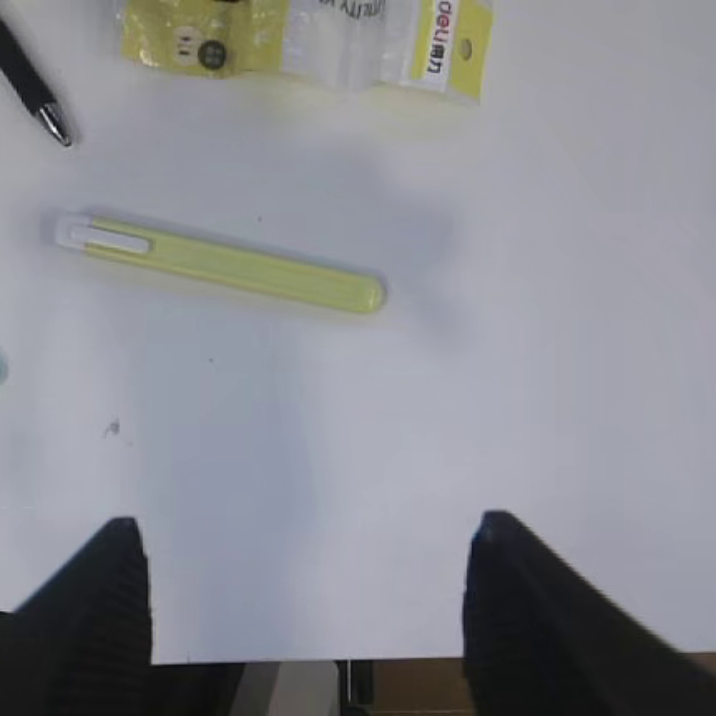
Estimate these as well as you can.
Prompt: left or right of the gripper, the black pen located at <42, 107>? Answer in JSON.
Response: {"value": "left"}

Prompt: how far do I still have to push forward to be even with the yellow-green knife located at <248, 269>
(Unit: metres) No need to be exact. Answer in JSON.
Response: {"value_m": 0.20}

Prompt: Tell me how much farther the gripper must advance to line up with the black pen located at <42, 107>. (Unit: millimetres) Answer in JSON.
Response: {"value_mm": 233}

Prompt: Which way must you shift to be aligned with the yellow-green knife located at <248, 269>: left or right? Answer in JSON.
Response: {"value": "left"}

